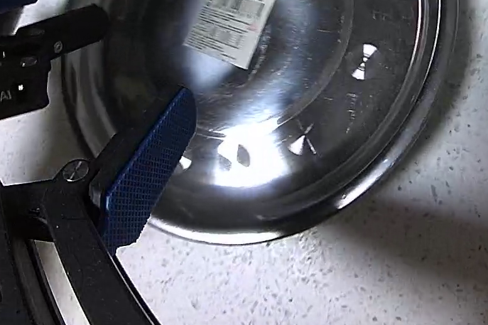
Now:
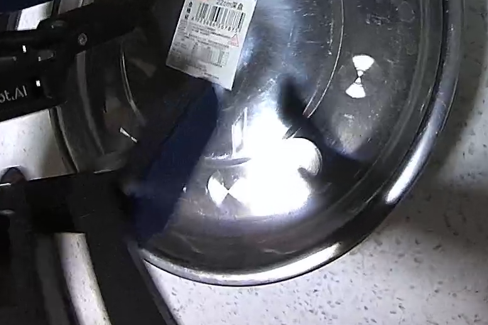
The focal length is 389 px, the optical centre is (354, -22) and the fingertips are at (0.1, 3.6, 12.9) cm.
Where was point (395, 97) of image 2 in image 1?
[394, 80]
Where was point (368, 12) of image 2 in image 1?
[375, 9]
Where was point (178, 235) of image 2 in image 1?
[179, 199]
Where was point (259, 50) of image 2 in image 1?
[275, 36]
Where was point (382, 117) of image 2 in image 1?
[382, 97]
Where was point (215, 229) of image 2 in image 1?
[212, 195]
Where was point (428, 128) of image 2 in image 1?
[419, 108]
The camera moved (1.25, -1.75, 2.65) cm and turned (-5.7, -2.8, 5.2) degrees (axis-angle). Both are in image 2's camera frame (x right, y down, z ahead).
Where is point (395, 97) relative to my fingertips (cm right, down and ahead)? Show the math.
Same point in image 1: (394, 80)
Lens distortion: small
Corrected for the turn = (394, 80) rotated by (5.7, 2.8, -5.2) degrees = (420, 35)
Shift in y = 35 - 97 = -62 px
Pixels from centre = 35 - (-22) = 57 px
Depth = (focal length × move down - pixels from centre × move ahead) / shift = (389 × (-1.75) - 57 × 2.65) / (-62) = (-680.75 - 151.05) / (-62) = -831.8 / (-62) = 13.4 cm
Right of the camera ≈ 1.5 cm
Down from the camera ≈ 4.3 cm
Offset = (right, down, depth) - fingertips = (1.5, 4.3, 13.4) - (0.1, 3.6, 12.9) = (1.4, 0.7, 0.5) cm
Would closing now pinch that exact spot? yes
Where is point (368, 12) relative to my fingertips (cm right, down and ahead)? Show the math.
Same point in image 1: (375, 9)
Lens distortion: small
Corrected for the turn = (375, 9) rotated by (5.7, 2.8, -5.2) degrees = (395, -33)
Shift in y = -33 - 12 = -45 px
Pixels from centre = -33 - (-22) = -11 px
Depth = (focal length × move down - pixels from centre × move ahead) / shift = (389 × (-1.75) - (-11) × 2.65) / (-45) = (-680.75 - (-29.15)) / (-45) = -651.6 / (-45) = 14.5 cm
Right of the camera = (x - centre x) × depth / focal length = (368 - 354) × 14.5 / 389 = 0.5 cm
Down from the camera = (y - centre y) × depth / focal length = (12 - (-22)) × 14.5 / 389 = 1.3 cm
Offset = (right, down, depth) - fingertips = (0.5, 1.3, 14.5) - (0.1, 3.6, 12.9) = (0.4, -2.3, 1.6) cm
Would closing now pinch that exact spot? no
